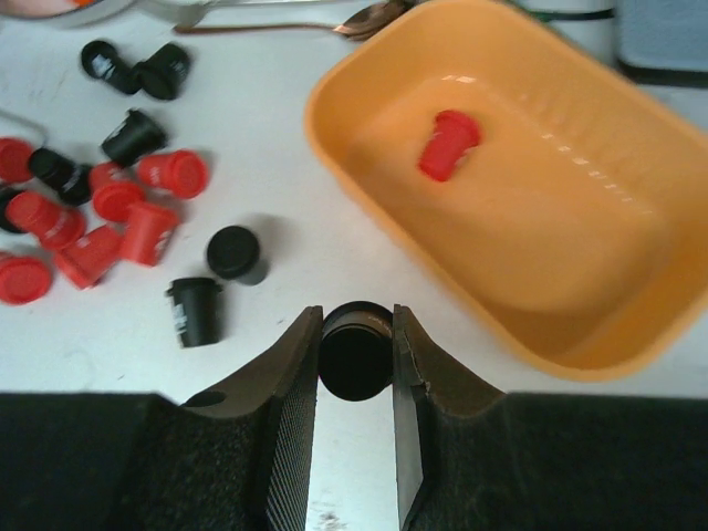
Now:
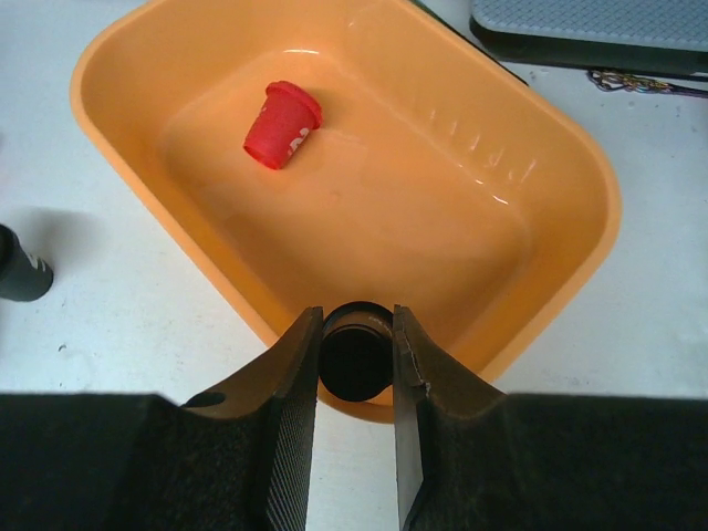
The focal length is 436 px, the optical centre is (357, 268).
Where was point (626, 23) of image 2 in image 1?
out of view
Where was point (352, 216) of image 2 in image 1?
[506, 221]
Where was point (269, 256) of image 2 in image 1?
[439, 253]
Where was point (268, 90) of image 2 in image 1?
[437, 118]
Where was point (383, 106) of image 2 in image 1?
[528, 126]
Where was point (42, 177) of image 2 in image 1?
[250, 187]
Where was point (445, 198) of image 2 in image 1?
[586, 207]
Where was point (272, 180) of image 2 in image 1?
[440, 191]
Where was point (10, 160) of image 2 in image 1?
[224, 174]
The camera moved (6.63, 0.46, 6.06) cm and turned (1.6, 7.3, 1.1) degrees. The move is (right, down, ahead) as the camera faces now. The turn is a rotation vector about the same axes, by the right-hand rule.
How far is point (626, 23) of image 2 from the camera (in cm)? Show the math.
Match in image 1: out of view, so can't triangulate
Estimated depth ≈ 24.0 cm
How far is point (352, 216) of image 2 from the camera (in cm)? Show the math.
Match in image 1: (506, 221)
Lens distortion: small
Corrected for the turn = (506, 221) rotated by (-1.6, -7.3, -1.1) degrees = (445, 232)
Shift in x = 445 − 352 = 93 px
Pixels from centre = 445 − 357 = 88 px
Depth = (focal length × move right − pixels from centre × move ahead) ÷ shift = (436 × 6.63 − 88 × 6.06) ÷ 93 = (2890.68 − 533.28) ÷ 93 = 2357.4 ÷ 93 = 25.3 cm
